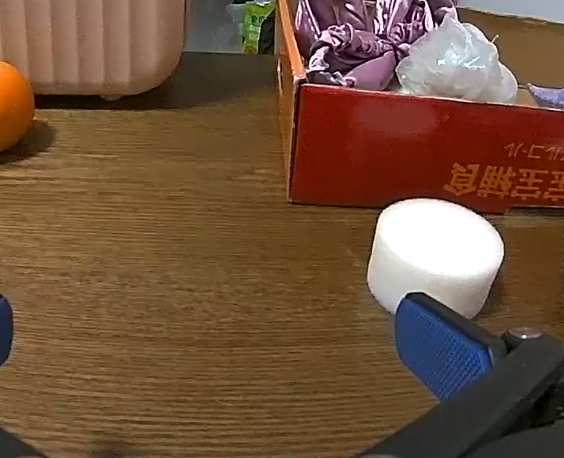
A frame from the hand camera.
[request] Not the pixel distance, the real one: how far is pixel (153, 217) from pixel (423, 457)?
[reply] 25.9 cm.
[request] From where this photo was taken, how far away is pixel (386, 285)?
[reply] 26.5 cm.
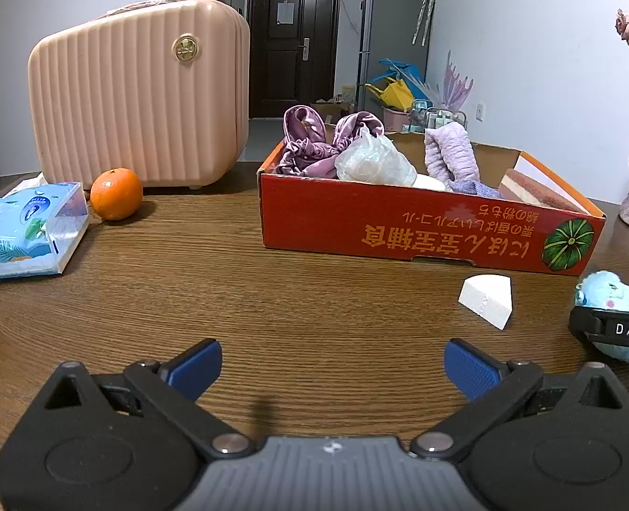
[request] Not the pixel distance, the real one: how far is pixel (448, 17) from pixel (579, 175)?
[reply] 182.2 cm.
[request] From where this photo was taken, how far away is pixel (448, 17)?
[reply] 194.4 cm.
